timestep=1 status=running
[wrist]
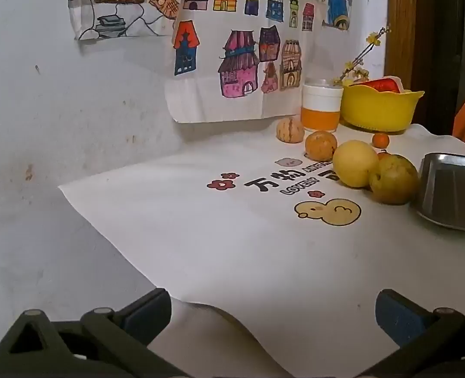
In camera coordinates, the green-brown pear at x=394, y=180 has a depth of 0.297 metres.
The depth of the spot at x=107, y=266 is 0.429 metres.
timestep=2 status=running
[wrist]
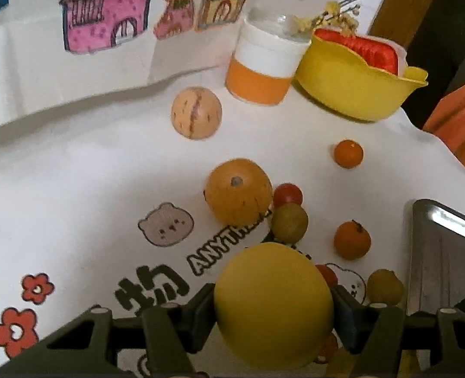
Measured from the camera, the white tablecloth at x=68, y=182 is 0.218 metres away.
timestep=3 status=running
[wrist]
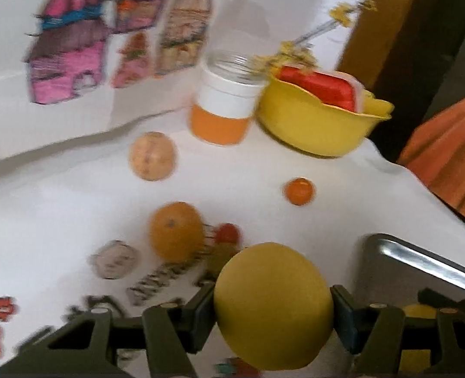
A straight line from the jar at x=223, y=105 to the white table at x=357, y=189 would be 0.212 metres long.
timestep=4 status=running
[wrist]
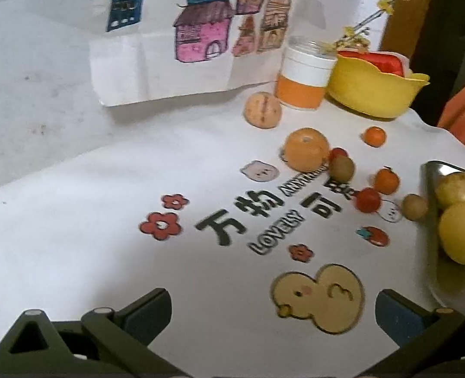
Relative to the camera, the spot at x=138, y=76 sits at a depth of 0.297 metres.
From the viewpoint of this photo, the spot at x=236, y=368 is 0.150 metres away.
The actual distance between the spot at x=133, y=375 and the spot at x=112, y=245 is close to 0.160 metres.
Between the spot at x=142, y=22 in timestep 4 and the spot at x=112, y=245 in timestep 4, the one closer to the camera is the spot at x=112, y=245 in timestep 4.
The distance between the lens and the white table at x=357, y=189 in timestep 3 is 0.417 metres.
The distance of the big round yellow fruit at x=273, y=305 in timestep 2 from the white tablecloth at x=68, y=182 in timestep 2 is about 0.182 metres.
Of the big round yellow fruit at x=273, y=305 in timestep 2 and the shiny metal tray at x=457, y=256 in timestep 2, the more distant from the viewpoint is the shiny metal tray.
